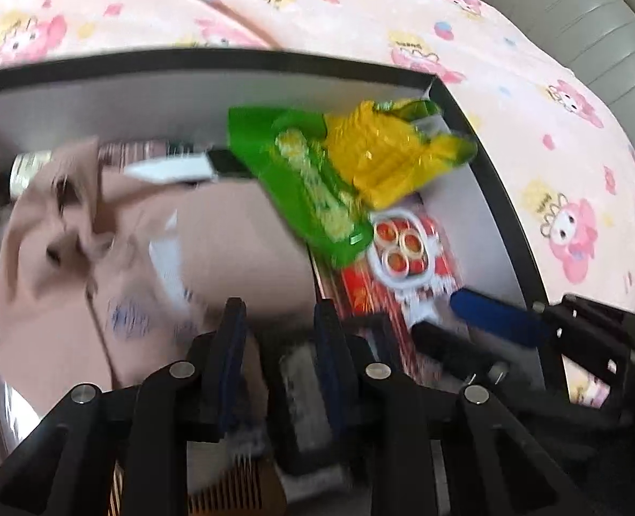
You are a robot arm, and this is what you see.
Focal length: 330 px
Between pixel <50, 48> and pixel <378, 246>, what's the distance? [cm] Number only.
30.7
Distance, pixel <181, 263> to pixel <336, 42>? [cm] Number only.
26.0
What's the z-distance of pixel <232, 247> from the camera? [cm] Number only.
15.5
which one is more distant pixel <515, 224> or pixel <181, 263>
pixel <515, 224>
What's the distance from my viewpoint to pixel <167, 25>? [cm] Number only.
21.3
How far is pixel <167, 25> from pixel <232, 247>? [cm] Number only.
22.2
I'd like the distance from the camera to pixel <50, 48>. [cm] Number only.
16.6
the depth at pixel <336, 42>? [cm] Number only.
26.8
